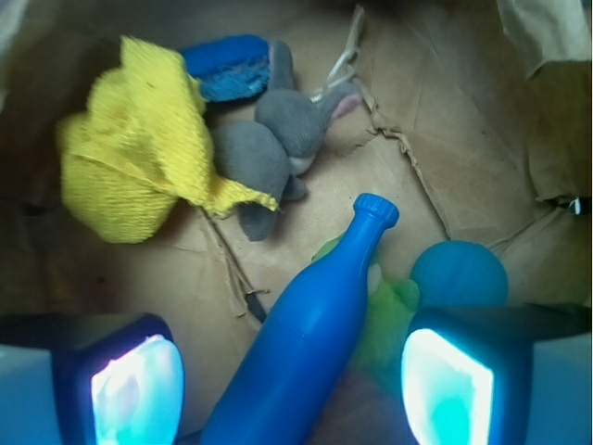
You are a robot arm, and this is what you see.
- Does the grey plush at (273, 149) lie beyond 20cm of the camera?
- No
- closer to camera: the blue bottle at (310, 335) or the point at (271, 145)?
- The nearer one is the blue bottle at (310, 335).
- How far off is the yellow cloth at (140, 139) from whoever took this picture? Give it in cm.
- The depth is 11.2cm.
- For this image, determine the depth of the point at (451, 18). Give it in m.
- 0.149m, roughly.
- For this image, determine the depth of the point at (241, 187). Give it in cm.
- It's about 11.9cm away.
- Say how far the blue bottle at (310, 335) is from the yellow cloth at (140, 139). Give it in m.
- About 0.094m.
